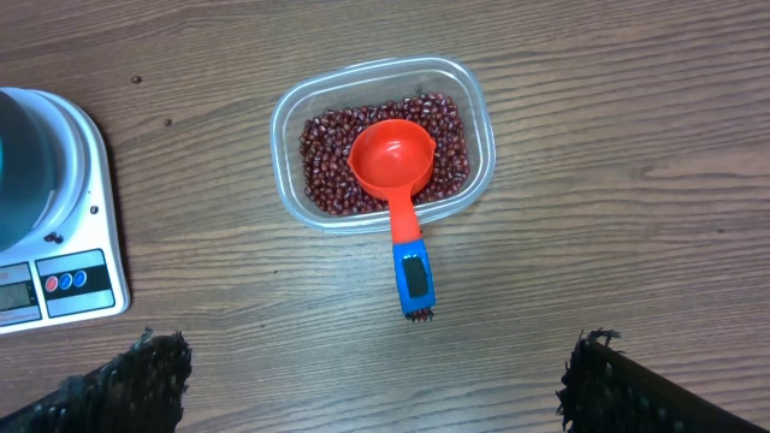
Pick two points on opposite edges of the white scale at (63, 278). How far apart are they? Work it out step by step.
Actual size ≈ 20.6 cm
Edges: (64, 100), (64, 322)
Apparent size = 322 − 100 = 222 px
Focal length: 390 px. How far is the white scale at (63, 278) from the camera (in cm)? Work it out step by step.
Depth = focal length × actual size / apparent size = 390 × 20.6 / 222 = 36.2 cm
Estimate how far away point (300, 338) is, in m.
0.352
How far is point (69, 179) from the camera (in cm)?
33.9
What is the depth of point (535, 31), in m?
0.346
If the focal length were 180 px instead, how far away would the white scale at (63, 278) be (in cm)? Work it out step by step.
Depth = focal length × actual size / apparent size = 180 × 20.6 / 222 = 16.7 cm
